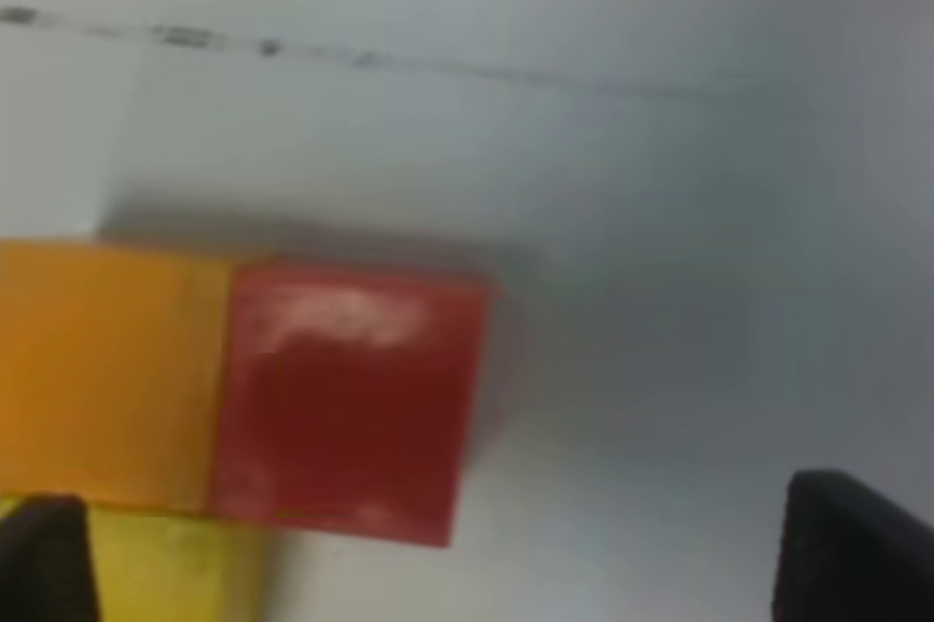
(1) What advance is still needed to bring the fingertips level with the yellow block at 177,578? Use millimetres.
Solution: 33 millimetres.
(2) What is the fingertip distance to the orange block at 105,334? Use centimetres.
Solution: The orange block at 105,334 is 6.4 centimetres away.
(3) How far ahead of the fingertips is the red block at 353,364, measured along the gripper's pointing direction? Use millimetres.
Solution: 40 millimetres from the fingertips.
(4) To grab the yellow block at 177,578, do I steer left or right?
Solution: Left!
